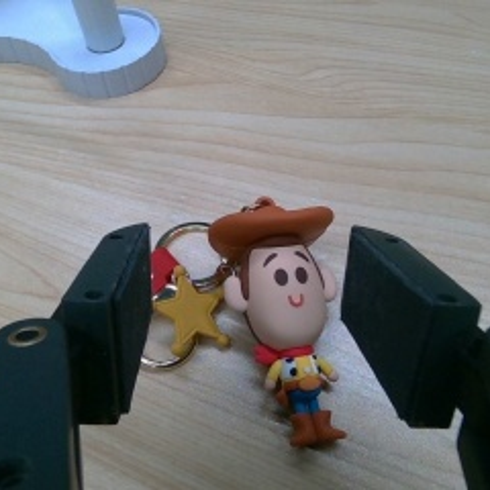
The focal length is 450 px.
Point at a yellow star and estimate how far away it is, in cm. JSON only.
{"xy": [188, 309], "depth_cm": 14.5}
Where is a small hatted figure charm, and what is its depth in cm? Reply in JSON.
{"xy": [280, 290], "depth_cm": 13.1}
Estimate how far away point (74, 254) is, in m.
0.171
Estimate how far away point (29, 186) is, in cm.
19.3
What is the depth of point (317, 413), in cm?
12.5
